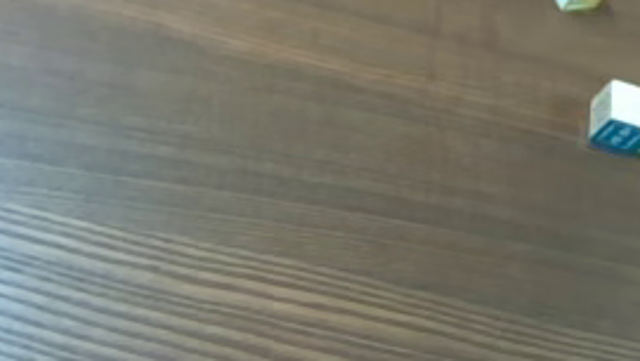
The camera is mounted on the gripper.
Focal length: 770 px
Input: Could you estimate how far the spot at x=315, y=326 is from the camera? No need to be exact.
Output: Its depth is about 40 centimetres.
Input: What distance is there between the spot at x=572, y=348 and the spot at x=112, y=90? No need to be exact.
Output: 29 centimetres
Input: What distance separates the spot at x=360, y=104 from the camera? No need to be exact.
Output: It's about 46 centimetres away.
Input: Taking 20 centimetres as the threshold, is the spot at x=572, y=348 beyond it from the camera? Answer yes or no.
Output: Yes
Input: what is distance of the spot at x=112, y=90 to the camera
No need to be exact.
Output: It's about 44 centimetres away.
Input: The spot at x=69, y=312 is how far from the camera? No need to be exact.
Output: Roughly 38 centimetres from the viewpoint.
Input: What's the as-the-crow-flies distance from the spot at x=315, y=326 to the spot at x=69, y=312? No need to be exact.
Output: They're about 12 centimetres apart.
